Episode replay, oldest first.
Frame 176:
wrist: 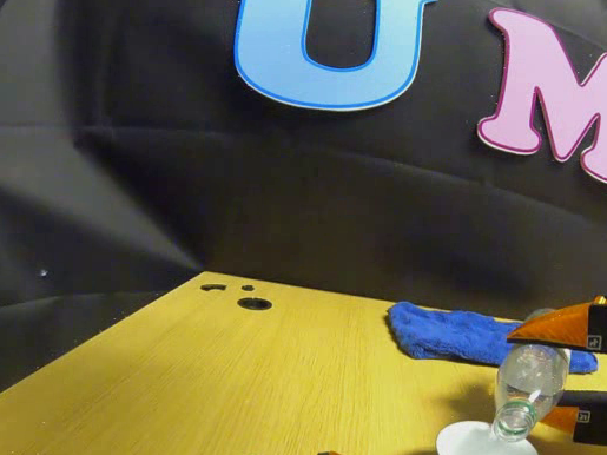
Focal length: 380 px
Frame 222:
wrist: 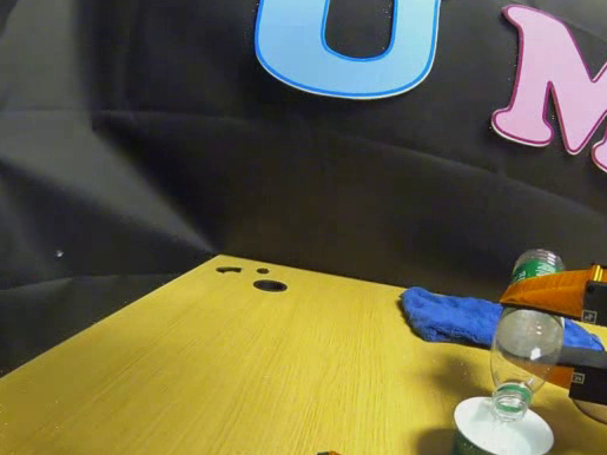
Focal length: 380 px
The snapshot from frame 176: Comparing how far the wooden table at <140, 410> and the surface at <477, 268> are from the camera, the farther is the surface at <477, 268>.
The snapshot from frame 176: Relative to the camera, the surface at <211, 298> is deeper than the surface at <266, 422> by 0.325 meters.
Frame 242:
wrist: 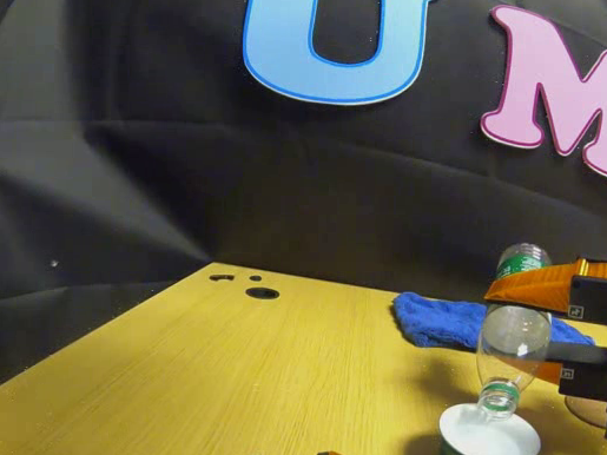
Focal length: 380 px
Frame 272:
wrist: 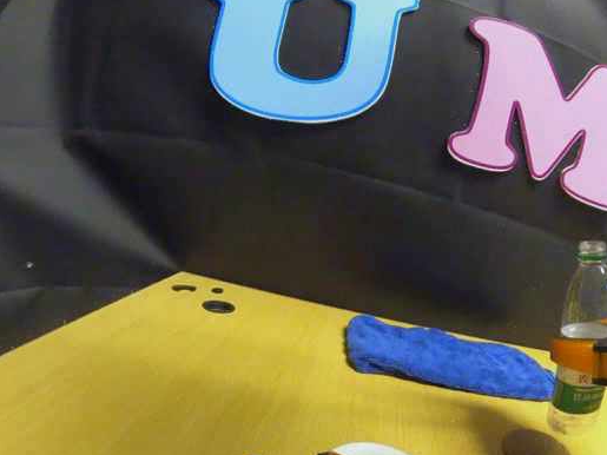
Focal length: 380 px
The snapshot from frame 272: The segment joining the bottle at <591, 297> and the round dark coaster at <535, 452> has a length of 0.210 meters.
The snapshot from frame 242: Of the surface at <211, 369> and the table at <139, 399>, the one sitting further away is the surface at <211, 369>.
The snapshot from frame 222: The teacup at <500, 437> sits 0.192 meters from the camera.
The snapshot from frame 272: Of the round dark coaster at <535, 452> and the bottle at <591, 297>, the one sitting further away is the round dark coaster.
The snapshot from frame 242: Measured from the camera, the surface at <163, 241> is 0.689 meters away.
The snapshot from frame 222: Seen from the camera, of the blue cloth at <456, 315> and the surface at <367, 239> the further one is the surface at <367, 239>.
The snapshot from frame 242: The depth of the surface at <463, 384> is 0.352 meters.
